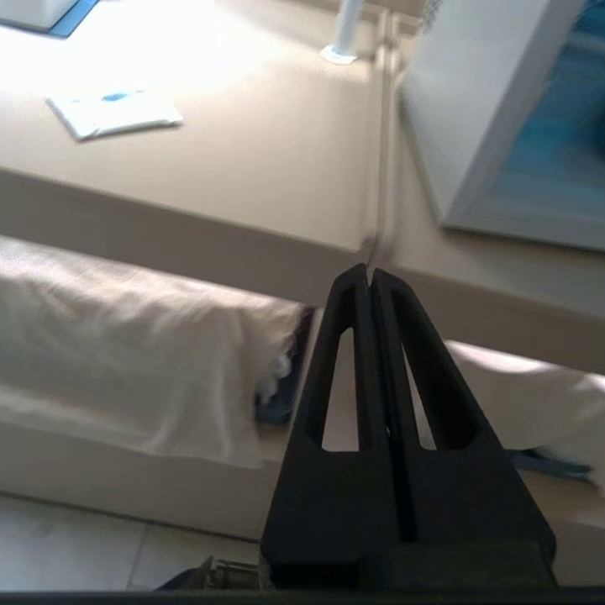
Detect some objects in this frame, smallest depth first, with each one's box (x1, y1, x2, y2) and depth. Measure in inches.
white packet: [47, 89, 183, 140]; 24.1 in
white pole: [322, 0, 364, 65]; 34.9 in

